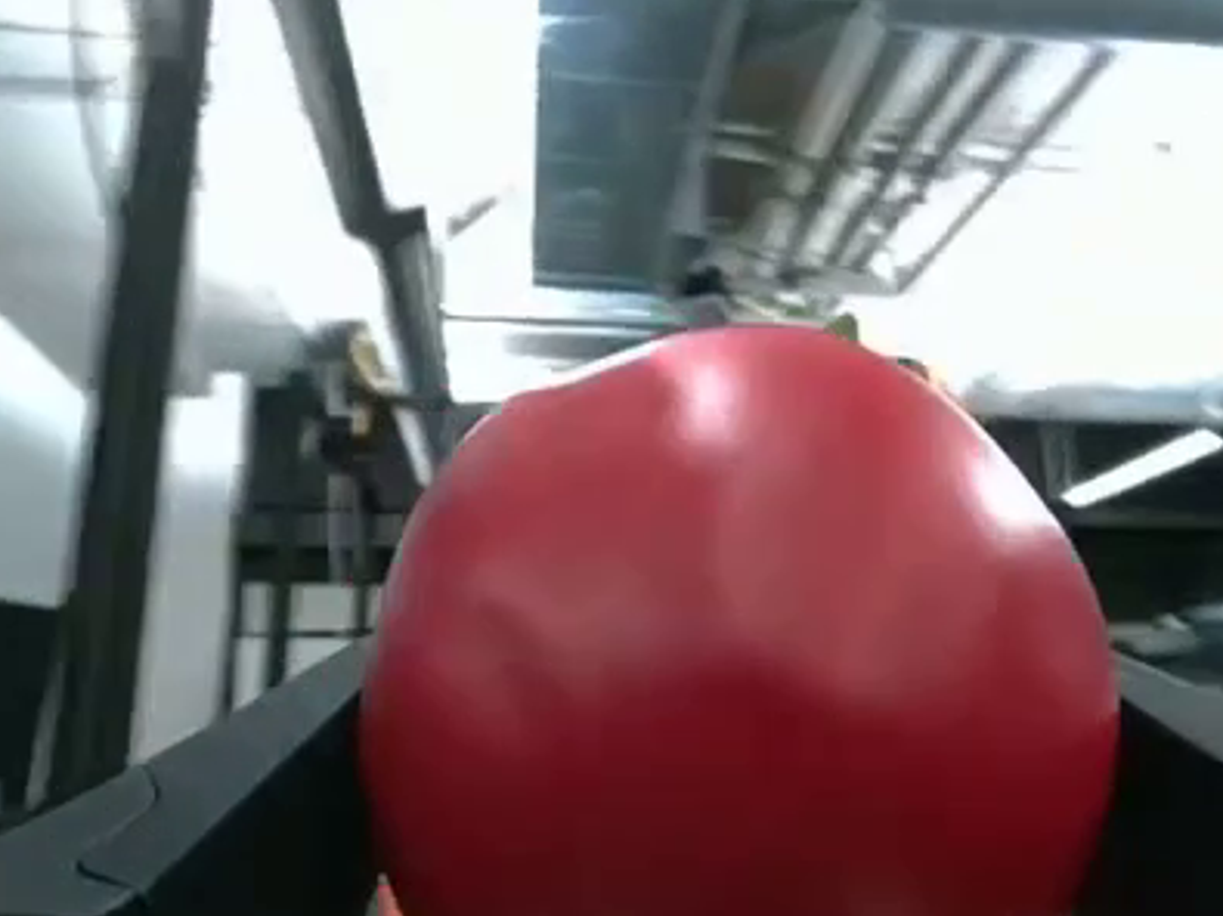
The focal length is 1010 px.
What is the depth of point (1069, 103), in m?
2.825
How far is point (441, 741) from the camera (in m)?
0.077
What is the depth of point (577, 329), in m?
3.576
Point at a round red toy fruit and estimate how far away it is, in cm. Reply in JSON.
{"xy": [744, 722], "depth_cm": 7.2}
